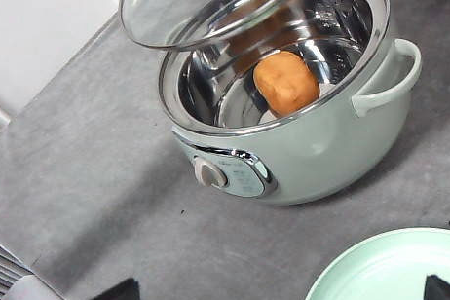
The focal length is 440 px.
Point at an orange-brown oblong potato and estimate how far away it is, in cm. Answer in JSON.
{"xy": [285, 82], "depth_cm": 44.3}
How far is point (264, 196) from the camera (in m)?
0.432
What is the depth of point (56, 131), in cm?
72.8
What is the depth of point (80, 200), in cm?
60.9
